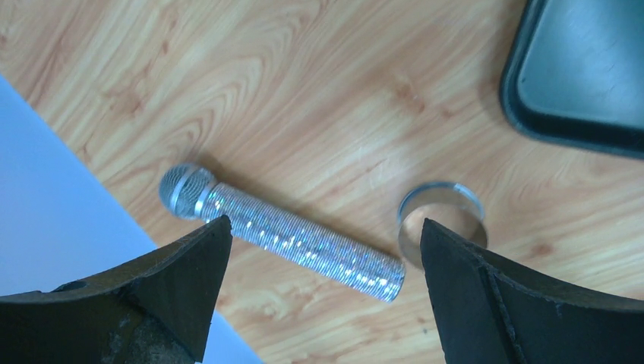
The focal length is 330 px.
Before grasping the black tray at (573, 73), does the gripper need to go left? Write 1 for yes and 0 for no.
0
